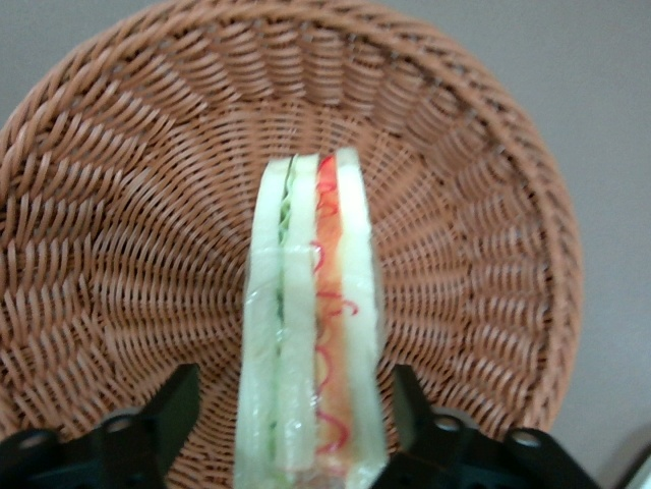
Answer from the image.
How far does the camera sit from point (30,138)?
6.9 in
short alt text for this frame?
Wrapped sandwich in a wicker basket
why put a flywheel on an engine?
It stores rotational energy and smooths out speed changes between power strokes.
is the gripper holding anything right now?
No, the jaws are open and look empty
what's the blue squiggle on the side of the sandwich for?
The squiggle is red, not blue; probably meant as sauce
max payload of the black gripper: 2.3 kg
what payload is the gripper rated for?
The gripper is rated for a max payload of 2.3 kg.
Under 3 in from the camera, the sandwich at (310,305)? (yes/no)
No
